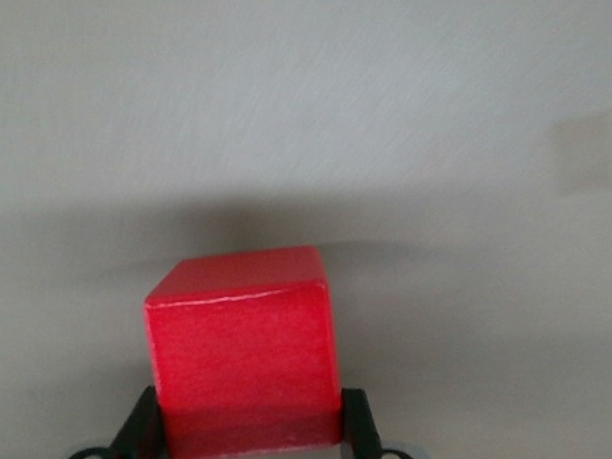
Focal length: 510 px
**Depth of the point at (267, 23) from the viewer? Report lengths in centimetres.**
About 17.6 centimetres.

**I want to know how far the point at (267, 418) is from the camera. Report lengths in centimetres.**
Close to 14.1 centimetres.

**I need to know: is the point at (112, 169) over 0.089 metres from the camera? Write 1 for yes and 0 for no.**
1

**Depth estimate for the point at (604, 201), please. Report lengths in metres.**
The point at (604, 201) sits about 0.190 metres away.

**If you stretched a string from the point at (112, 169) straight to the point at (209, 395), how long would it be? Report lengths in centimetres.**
The distance is about 8.9 centimetres.

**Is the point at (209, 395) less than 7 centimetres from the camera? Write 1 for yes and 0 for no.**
0

